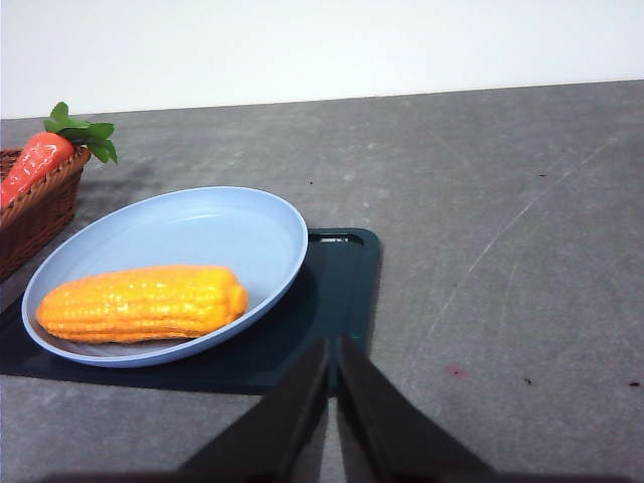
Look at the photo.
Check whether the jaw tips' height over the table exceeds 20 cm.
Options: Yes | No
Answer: No
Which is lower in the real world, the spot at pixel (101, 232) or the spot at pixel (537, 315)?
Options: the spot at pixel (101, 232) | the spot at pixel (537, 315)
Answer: the spot at pixel (537, 315)
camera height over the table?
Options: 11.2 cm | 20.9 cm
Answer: 20.9 cm
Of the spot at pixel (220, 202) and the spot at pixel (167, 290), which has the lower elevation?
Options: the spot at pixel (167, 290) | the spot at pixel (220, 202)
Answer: the spot at pixel (220, 202)
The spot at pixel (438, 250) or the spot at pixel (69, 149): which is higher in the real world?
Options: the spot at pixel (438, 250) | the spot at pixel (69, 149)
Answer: the spot at pixel (69, 149)
